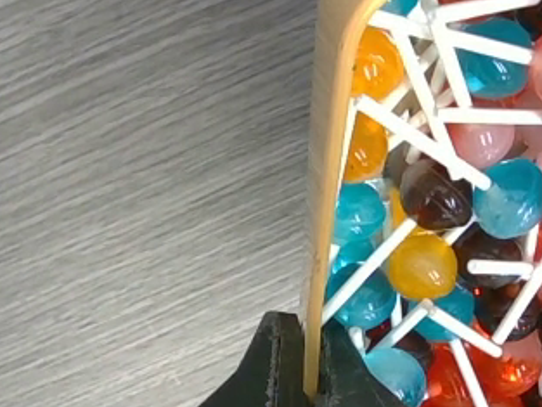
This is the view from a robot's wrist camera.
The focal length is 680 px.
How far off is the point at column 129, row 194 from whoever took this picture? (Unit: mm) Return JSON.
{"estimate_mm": 216}
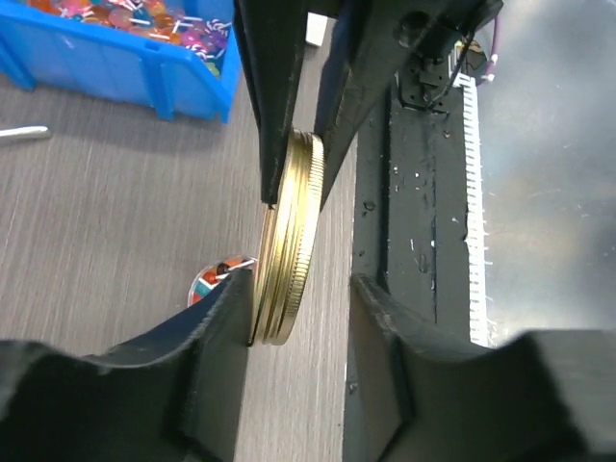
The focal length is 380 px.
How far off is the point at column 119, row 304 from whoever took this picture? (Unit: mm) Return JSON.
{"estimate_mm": 349}
